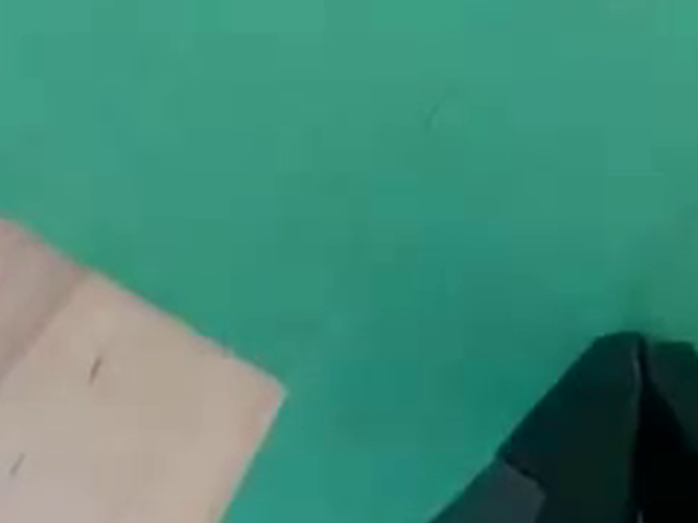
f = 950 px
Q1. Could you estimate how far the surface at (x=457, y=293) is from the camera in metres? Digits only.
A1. 0.103

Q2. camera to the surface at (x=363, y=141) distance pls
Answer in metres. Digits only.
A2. 0.103

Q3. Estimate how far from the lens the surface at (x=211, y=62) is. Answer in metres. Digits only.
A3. 0.104

